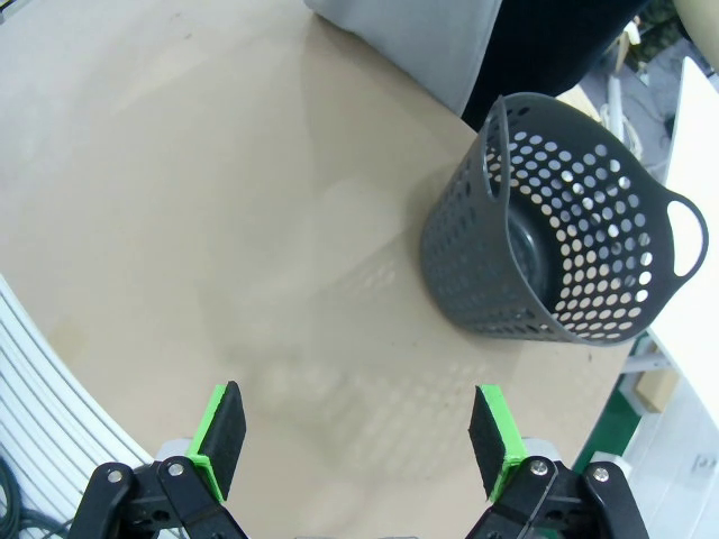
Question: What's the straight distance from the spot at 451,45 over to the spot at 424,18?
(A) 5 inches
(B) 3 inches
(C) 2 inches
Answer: (C) 2 inches

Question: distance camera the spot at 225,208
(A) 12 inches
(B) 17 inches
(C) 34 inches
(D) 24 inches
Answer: (B) 17 inches

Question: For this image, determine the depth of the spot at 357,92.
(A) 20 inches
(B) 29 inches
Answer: (A) 20 inches

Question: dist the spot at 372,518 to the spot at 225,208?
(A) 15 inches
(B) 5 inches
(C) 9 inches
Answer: (A) 15 inches

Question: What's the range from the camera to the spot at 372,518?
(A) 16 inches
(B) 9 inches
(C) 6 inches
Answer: (A) 16 inches

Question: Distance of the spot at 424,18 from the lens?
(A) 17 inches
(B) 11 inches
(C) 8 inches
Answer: (A) 17 inches

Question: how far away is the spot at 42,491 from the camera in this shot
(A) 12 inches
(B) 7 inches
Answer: (A) 12 inches

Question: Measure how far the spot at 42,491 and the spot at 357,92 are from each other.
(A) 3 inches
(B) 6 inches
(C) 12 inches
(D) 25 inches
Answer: (D) 25 inches

